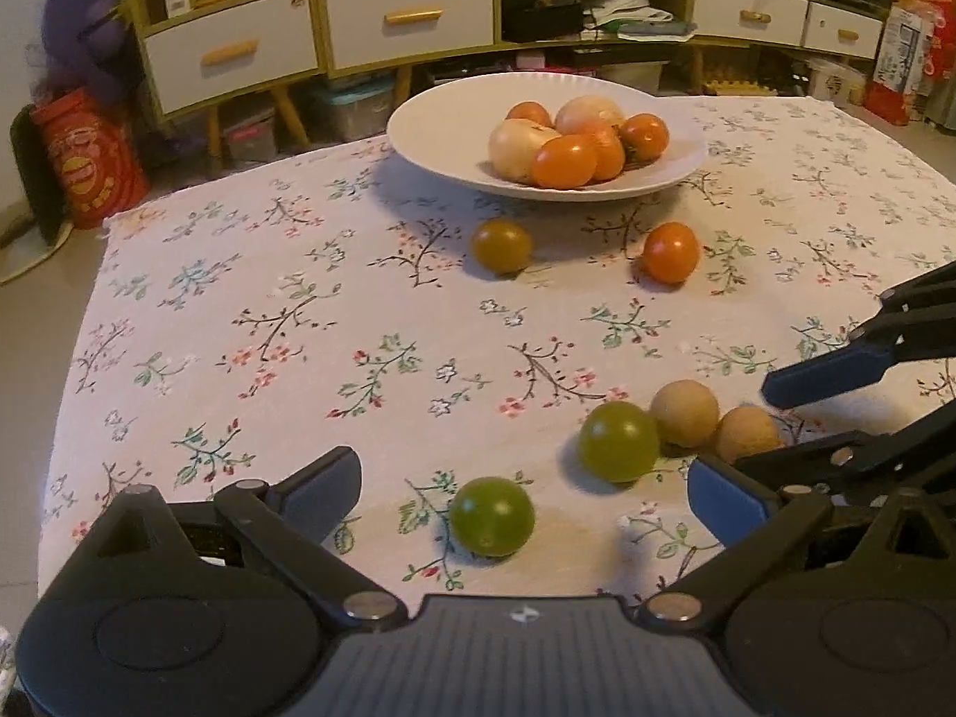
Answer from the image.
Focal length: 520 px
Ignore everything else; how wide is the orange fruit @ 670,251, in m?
0.031 m
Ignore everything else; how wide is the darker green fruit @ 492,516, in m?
0.028 m
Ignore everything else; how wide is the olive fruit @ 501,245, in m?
0.033 m
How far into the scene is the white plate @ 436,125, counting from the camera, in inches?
13.4 in
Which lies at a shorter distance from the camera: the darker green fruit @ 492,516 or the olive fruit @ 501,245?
the darker green fruit
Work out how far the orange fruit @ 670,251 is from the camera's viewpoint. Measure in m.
0.257 m
